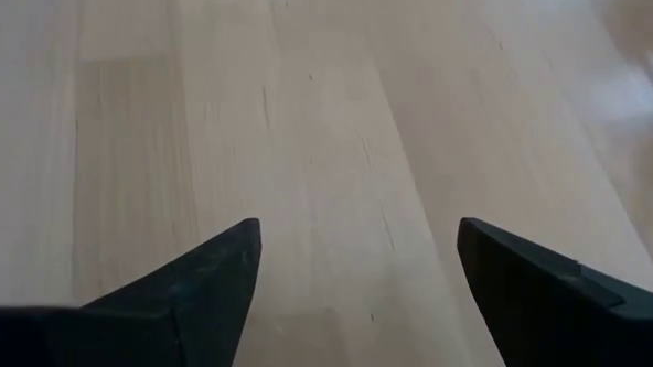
The estimated depth of the point at 322,278 from the camera is 14.1 cm.
The point at 567,293 has a depth from the camera of 6.6 cm.
Measured from the camera, the farther of the point at 49,169 and the point at 359,32 is the point at 359,32.
The depth of the point at 186,140 is 15.8 cm.
The distance between the lens and the point at 367,204 is 15.4 cm.
From where the picture was taken, the point at 33,213 is about 14.2 cm away.
